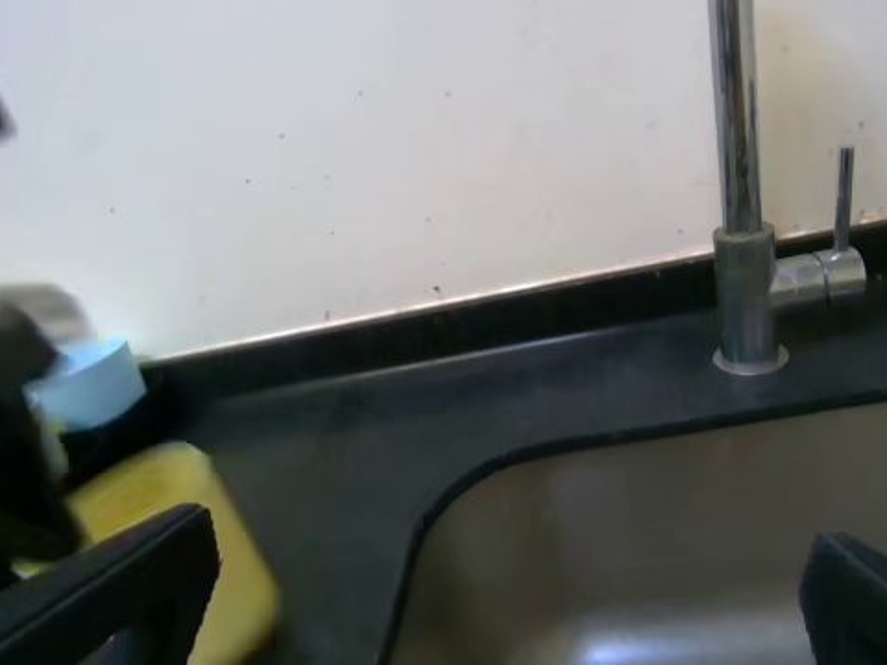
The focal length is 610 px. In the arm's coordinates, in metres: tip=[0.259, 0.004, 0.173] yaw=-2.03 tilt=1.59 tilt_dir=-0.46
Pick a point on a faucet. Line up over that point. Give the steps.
Faucet: pixel (764, 285)
Spot straight below the gripper: below the picture
Error right in the picture: about 0.131 m
Error up in the picture: about 0.280 m
Picture right, in the arm's axes = (cos(yaw), sin(yaw)) = (cos(-2.03), sin(-2.03)) = (-0.443, -0.896)
Picture up, in the arm's axes = (-sin(yaw), cos(yaw)) = (0.896, -0.443)
Move = error right * picture right + error up * picture up = 0.131 * (-0.443, -0.896) + 0.280 * (0.896, -0.443) = (0.193, -0.241) m
Goal = tip + move = (0.259, 0.004) + (0.193, -0.241) = (0.452, -0.237) m
Length of the move = sqrt(0.193^2 + (-0.241)^2) = 0.309 m
Already lined up (within 0.02 m)? 0.309 >= 0.02, so no
